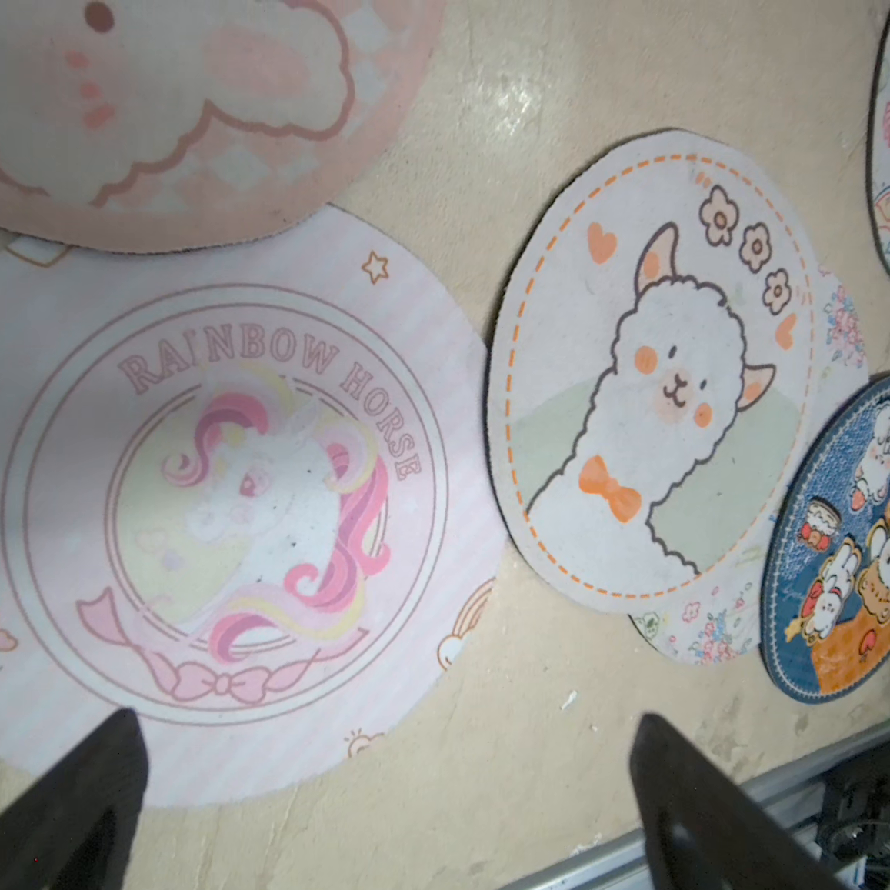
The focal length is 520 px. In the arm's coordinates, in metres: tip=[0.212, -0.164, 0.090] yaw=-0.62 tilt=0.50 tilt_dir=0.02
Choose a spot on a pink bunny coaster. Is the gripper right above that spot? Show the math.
Pink bunny coaster: at (85, 121)
Spot straight below the gripper: (312, 576)
Gap right in the picture ≈ -0.050 m
Gap up in the picture ≈ 0.117 m
Picture right, in the arm's axes = (cos(yaw), sin(yaw)) = (cos(-0.62), sin(-0.62)) = (0.814, -0.581)
Picture up, in the arm's axes = (-sin(yaw), cos(yaw)) = (0.581, 0.814)
Move = gap right × picture right + gap up × picture up = -0.050 × (0.814, -0.581) + 0.117 × (0.581, 0.814) = (0.027, 0.124) m
Goal = tip + move = (0.212, -0.164) + (0.027, 0.124) = (0.239, -0.040) m
Length of the move = √(0.027² + 0.124²) = 0.127 m
Lined up (within 0.02 m)? 0.127 ≥ 0.02, so no
